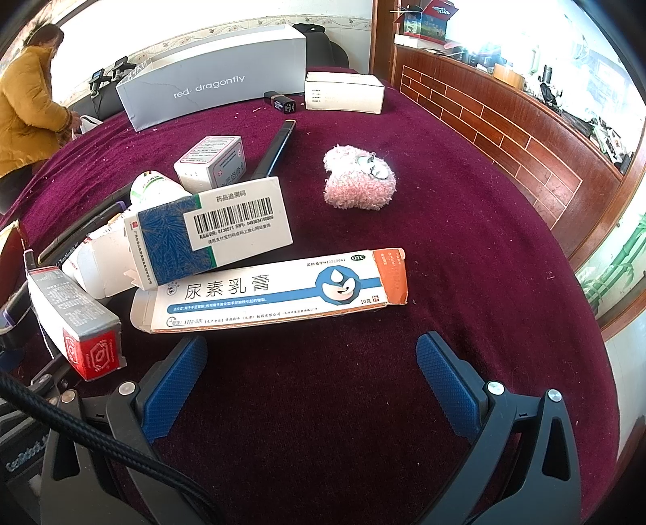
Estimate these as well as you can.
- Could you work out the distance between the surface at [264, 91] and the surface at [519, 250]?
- The estimated distance from the surface at [519, 250] to the surface at [264, 91] is 0.371 m.
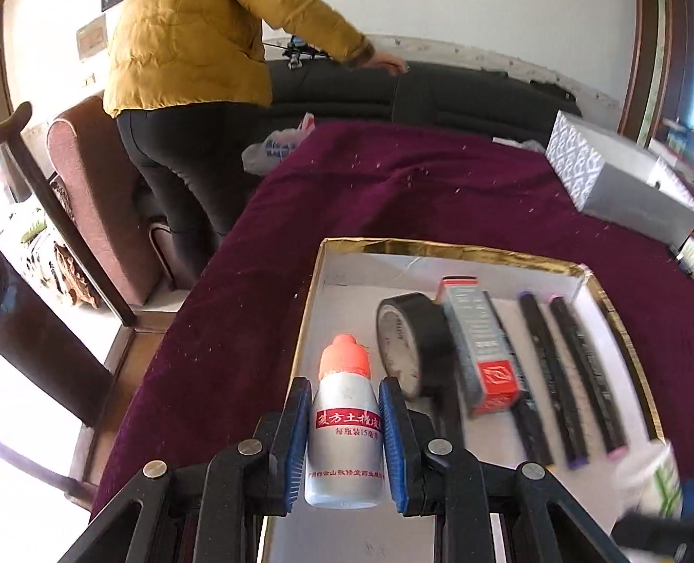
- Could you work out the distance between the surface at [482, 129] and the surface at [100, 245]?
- The estimated distance from the surface at [100, 245] to the surface at [482, 129] is 1.647 m.
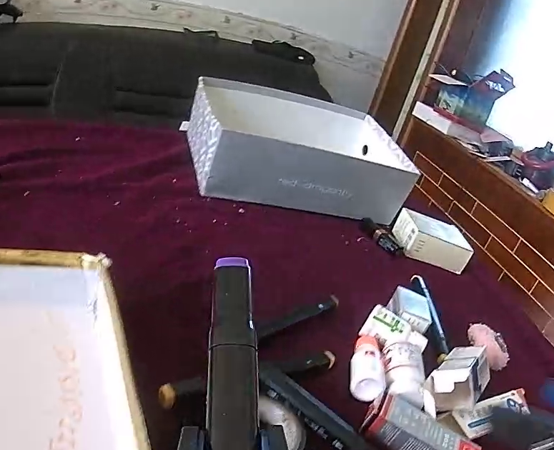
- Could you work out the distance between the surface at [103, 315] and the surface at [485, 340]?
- The estimated distance from the surface at [485, 340] to the surface at [103, 315] is 0.369 m.
